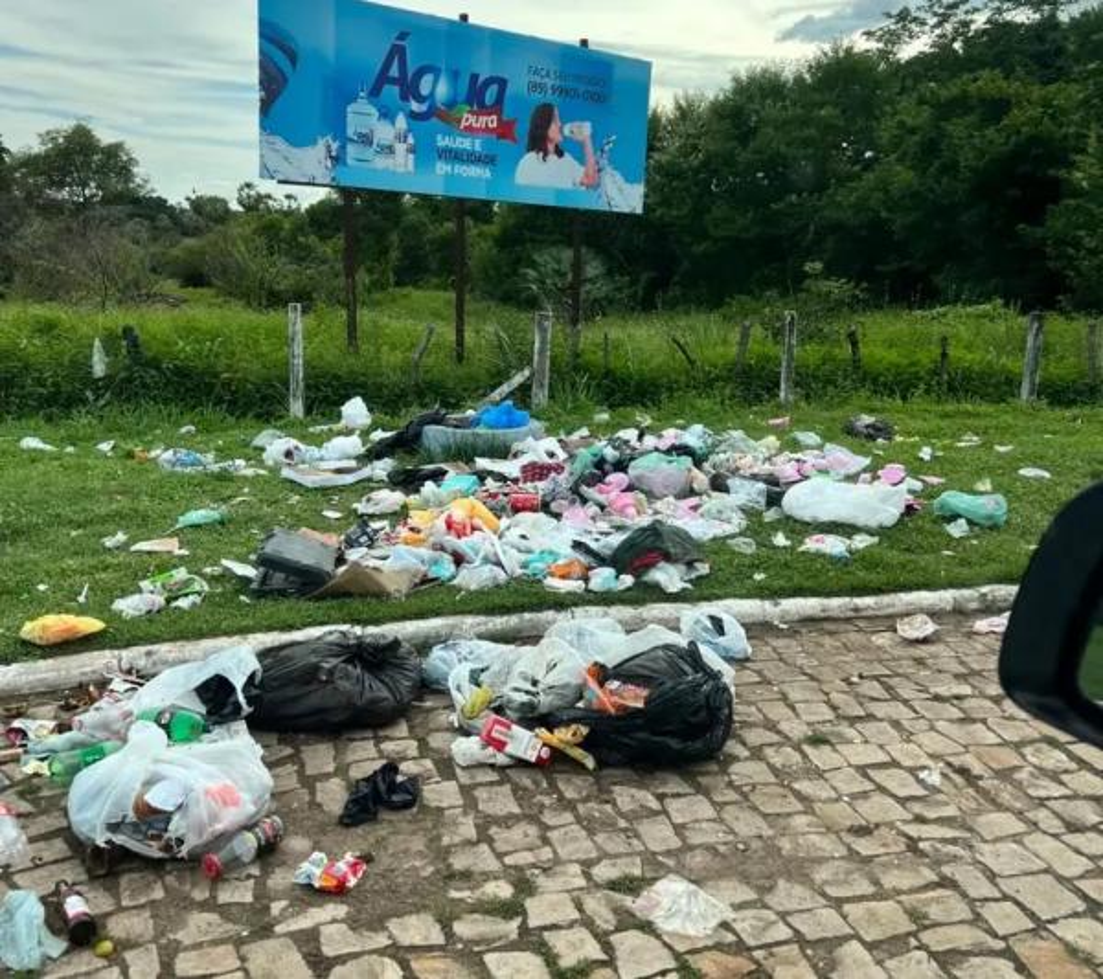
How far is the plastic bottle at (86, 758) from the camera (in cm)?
371.5
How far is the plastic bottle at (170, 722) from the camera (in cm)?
382.8
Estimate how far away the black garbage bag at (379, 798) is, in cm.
358.0
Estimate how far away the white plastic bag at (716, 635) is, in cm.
491.8
